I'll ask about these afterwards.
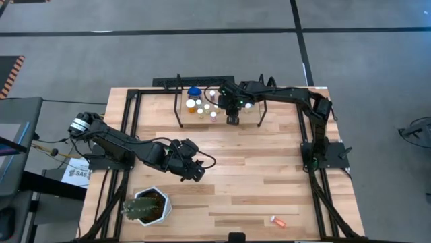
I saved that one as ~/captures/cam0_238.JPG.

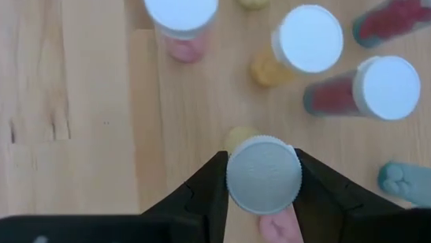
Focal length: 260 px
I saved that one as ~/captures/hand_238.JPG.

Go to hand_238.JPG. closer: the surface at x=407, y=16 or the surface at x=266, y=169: The surface at x=266, y=169
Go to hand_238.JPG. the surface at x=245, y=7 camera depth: 15.4 cm
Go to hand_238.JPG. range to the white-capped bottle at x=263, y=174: 8.6 cm
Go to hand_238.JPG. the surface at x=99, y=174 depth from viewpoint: 19.3 cm
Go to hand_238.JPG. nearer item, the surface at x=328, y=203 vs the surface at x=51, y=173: The surface at x=328, y=203
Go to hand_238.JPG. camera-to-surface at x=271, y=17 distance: 15.6 cm
